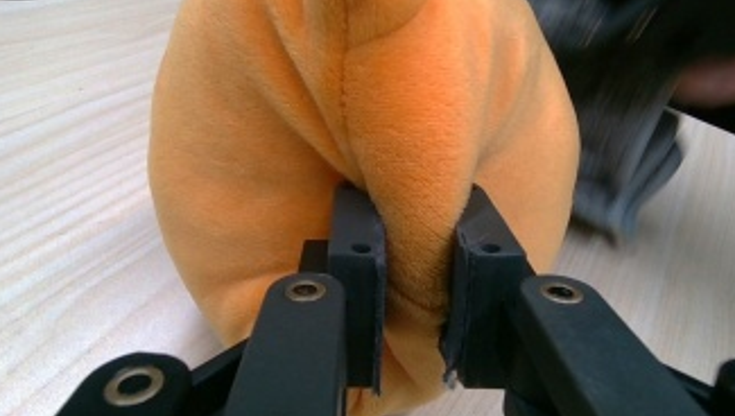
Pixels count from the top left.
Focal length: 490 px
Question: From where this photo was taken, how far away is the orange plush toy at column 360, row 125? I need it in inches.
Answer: 3.1

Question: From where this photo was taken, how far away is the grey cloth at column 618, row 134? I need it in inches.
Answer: 7.5

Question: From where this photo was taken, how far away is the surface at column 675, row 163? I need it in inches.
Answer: 8.0

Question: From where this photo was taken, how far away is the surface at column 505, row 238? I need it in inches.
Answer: 3.2

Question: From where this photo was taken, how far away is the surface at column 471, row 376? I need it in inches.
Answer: 3.3

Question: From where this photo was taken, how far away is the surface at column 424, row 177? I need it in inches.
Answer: 3.2

